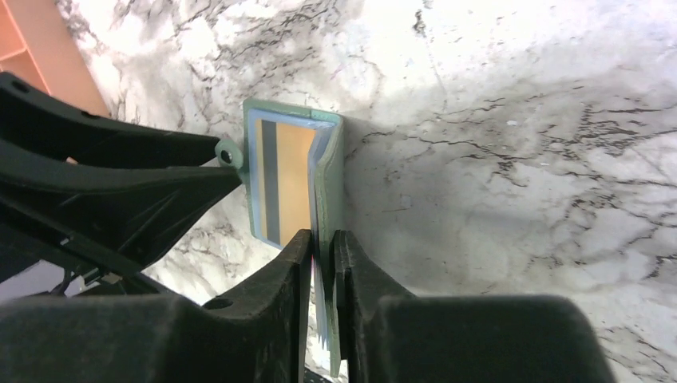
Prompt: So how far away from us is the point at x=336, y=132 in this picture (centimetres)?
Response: 17.6

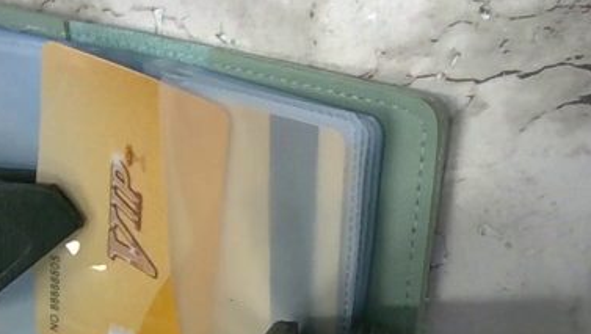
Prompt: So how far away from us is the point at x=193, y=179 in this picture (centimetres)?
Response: 15.5

